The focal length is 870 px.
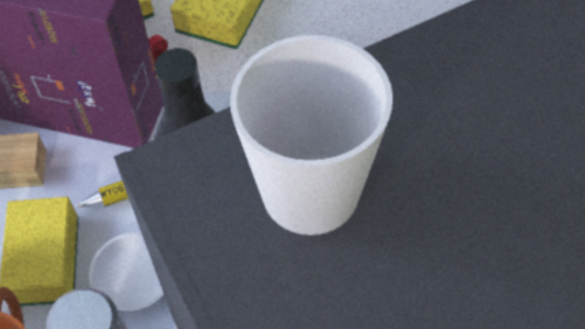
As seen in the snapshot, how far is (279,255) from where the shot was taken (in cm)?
49.1

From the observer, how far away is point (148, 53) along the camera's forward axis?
31.49 inches

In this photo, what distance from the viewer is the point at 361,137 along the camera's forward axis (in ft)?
1.581

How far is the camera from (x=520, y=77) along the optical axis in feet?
1.813

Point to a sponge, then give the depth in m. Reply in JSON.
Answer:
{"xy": [40, 249], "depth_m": 0.748}

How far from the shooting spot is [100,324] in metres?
0.612

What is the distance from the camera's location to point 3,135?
0.824 metres

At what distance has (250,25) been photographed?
93.0 centimetres

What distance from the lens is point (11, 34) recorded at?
0.735m
